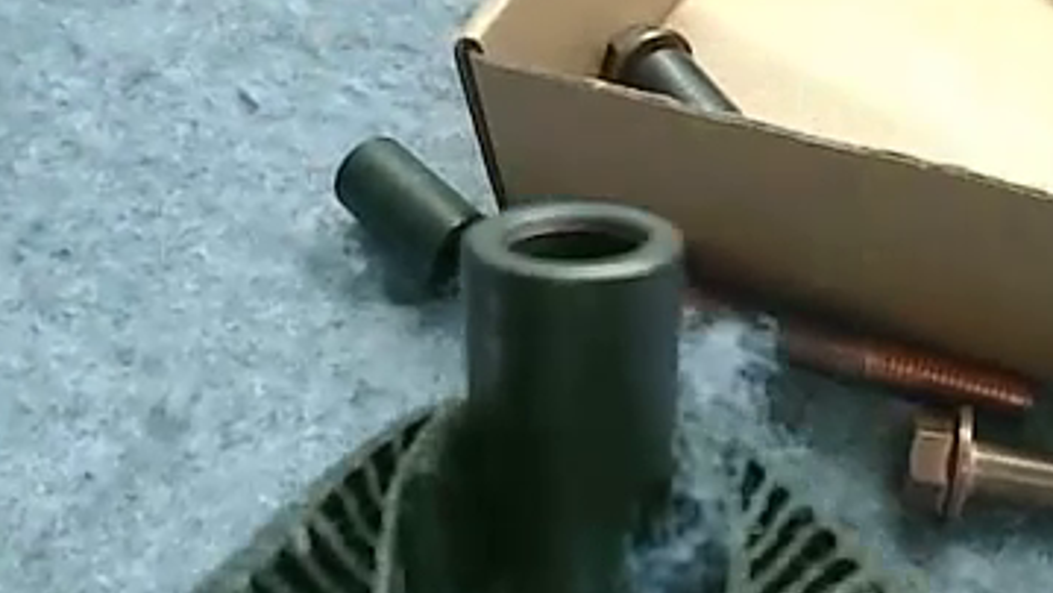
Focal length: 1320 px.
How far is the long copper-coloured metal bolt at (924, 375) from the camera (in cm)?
22.7
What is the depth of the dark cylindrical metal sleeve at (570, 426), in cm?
11.1
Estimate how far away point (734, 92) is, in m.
0.295
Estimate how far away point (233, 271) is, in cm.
27.6
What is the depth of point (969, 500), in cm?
22.2
